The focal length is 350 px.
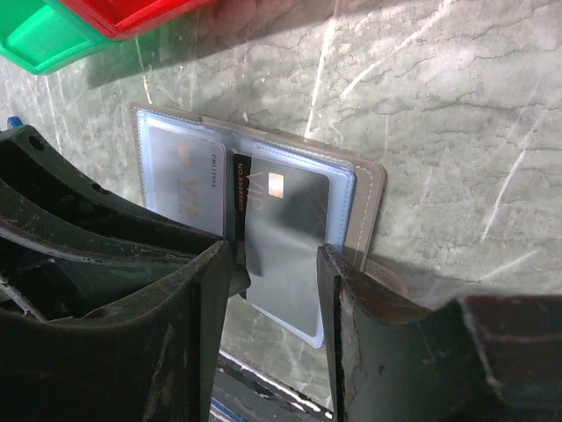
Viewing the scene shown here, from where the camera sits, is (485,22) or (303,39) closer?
(485,22)

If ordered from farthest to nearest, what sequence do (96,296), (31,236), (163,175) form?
1. (163,175)
2. (96,296)
3. (31,236)

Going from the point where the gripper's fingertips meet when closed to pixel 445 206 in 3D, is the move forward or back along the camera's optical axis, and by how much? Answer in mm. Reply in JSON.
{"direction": "back", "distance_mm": 30}

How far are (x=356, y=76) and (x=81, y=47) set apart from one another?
149mm

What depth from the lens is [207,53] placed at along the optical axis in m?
0.17

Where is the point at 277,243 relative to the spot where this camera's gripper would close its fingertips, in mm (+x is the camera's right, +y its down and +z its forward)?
(-2, 0, 20)

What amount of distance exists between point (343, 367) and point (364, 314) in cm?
1.4

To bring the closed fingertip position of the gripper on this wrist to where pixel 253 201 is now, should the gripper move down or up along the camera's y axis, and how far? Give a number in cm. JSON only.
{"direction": "up", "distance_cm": 2.0}

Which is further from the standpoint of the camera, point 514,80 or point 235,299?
point 235,299

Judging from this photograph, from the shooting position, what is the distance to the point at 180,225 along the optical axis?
175 mm

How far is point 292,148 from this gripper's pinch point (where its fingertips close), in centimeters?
4.4

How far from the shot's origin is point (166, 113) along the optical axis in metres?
0.20

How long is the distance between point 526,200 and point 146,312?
0.360 ft

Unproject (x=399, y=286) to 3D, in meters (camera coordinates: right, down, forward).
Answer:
(0.046, 0.032, 0.141)

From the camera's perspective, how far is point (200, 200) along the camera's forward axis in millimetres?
190

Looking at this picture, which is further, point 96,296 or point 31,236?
point 96,296

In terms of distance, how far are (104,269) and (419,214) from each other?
130 millimetres

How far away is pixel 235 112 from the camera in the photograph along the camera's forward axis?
17.0 cm

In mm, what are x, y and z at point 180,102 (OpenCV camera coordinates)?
(-61, -60, 195)

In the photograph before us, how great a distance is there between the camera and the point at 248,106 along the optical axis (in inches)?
6.44

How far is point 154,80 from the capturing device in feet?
0.67

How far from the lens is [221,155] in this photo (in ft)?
0.56

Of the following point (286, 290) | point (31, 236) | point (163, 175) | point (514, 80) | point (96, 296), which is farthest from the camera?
point (163, 175)

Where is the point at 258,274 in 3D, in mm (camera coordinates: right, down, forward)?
(-16, 36, 186)

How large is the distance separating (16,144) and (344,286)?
5.59 inches

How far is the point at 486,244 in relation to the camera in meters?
0.12

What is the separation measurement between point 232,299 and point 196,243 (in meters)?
0.07
